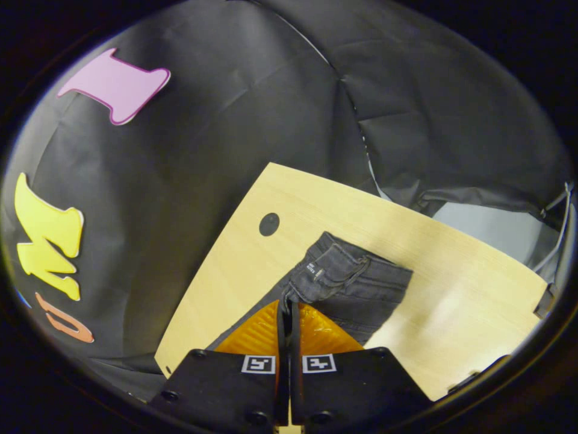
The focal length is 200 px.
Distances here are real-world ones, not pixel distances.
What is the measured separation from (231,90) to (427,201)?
1.087 metres

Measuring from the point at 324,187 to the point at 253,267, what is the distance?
24.3 cm

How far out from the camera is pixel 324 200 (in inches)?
14.35

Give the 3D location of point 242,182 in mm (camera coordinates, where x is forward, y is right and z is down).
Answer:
(500, -125, -104)

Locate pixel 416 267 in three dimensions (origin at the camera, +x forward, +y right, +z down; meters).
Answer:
(0.217, 0.180, 0.078)

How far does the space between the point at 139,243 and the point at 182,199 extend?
177 millimetres

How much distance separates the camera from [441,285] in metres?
0.187

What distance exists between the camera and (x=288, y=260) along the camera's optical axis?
1.158 ft

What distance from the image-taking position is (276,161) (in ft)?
1.742

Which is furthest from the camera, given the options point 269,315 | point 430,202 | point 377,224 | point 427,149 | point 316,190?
point 430,202

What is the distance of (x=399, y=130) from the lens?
0.592 m

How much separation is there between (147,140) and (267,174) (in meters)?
0.327

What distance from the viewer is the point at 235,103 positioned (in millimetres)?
379

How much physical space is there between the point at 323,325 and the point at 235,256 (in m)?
0.383

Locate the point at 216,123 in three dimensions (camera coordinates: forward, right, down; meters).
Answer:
(0.380, -0.169, -0.249)

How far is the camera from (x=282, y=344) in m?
0.077

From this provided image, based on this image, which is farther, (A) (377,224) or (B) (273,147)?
(B) (273,147)

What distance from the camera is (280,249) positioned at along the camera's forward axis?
375 millimetres

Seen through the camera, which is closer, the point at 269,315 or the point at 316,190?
the point at 269,315

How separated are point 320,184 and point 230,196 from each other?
0.245 meters

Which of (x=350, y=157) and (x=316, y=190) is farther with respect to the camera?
(x=350, y=157)

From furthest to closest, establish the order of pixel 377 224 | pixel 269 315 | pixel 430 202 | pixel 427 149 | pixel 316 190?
pixel 430 202 > pixel 427 149 > pixel 316 190 > pixel 377 224 > pixel 269 315

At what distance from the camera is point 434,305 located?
7.11 inches
